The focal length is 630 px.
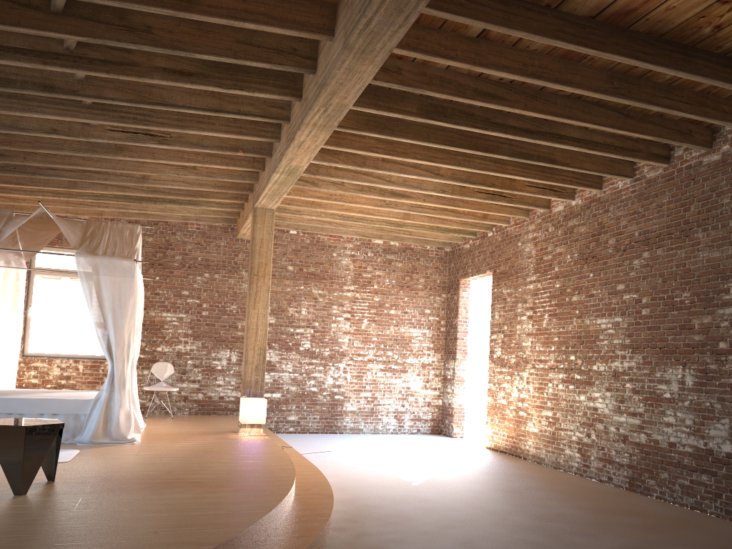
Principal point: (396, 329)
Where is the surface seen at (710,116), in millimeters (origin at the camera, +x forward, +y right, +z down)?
(5729, 2840, -1934)

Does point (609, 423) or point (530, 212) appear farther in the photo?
point (530, 212)

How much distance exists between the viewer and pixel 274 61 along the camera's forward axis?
4973 mm

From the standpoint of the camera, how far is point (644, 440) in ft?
23.4

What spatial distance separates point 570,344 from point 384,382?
4402mm

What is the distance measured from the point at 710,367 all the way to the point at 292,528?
4.42 meters

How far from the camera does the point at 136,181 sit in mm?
8427

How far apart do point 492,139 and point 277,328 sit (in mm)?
5858

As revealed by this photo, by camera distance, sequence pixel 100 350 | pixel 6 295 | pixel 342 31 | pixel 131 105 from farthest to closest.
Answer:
pixel 100 350
pixel 6 295
pixel 131 105
pixel 342 31

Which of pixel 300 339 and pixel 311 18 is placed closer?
pixel 311 18

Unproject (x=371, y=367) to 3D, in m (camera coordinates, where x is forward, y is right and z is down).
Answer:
(11.97, -0.49, 0.72)

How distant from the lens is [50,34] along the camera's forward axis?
4.47m

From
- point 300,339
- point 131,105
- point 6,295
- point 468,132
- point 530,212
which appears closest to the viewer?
point 131,105

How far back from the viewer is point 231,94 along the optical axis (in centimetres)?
601

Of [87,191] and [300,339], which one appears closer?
[87,191]

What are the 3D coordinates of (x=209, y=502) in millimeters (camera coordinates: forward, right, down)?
(4468, -1324, 1232)

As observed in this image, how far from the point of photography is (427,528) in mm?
5219

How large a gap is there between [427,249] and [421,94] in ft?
21.3

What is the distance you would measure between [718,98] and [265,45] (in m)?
4.06

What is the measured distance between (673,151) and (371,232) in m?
5.66

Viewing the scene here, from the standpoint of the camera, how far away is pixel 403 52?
4761mm

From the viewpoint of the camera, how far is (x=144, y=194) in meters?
9.01

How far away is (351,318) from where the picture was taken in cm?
1186
